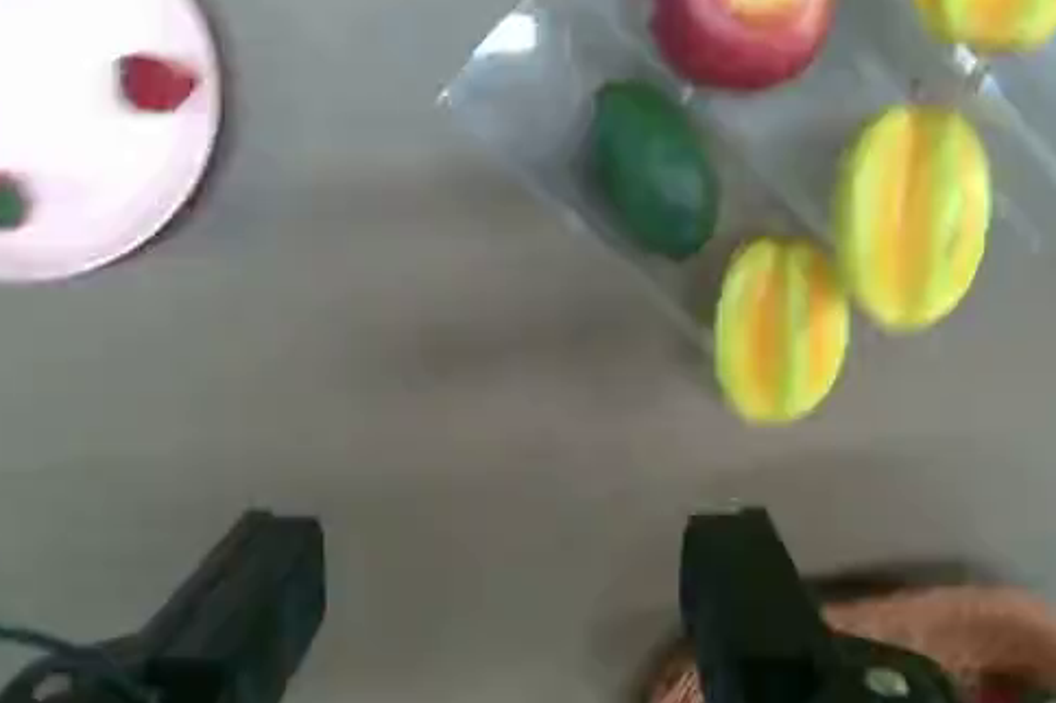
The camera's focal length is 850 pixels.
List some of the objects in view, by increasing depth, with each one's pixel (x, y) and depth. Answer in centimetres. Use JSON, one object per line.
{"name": "green avocado", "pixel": [651, 167], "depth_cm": 41.8}
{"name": "red strawberry", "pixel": [149, 81], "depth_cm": 42.8}

